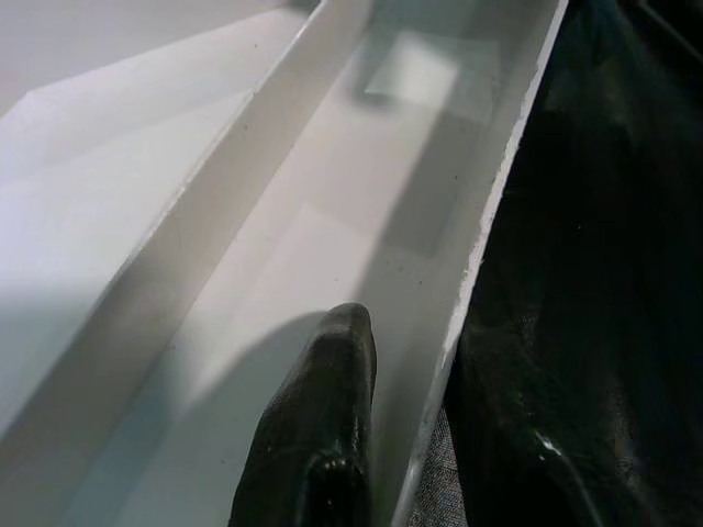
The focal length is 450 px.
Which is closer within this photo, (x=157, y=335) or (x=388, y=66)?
(x=157, y=335)

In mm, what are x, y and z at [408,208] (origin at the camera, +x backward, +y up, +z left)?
(-149, 19, -17)

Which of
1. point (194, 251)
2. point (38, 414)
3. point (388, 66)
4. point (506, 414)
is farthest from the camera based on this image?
point (388, 66)

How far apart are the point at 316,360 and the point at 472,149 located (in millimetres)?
109

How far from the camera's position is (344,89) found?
0.180 meters

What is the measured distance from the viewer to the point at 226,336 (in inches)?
5.04

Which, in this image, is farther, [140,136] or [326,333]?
[140,136]

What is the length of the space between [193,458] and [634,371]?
0.121 m

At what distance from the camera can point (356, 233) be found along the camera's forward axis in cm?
14.7

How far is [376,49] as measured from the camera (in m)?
0.188

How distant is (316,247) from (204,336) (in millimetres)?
43

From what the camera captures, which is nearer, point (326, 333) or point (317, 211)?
point (326, 333)

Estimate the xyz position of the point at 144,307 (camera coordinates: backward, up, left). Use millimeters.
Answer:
(-110, -11, 53)

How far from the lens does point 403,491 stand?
0.235ft

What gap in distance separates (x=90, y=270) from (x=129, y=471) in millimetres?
65

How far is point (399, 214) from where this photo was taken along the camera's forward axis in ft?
0.488

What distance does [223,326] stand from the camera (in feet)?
0.426

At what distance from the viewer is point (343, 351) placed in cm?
7.4

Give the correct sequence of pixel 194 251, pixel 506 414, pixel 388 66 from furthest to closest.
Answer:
pixel 388 66 → pixel 194 251 → pixel 506 414

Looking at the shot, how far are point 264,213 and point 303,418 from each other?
0.320 feet

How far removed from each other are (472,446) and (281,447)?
0.096ft

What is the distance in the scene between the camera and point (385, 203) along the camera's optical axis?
152 millimetres

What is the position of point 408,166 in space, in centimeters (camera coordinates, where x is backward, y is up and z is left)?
(-15.9, 3.5, -1.8)
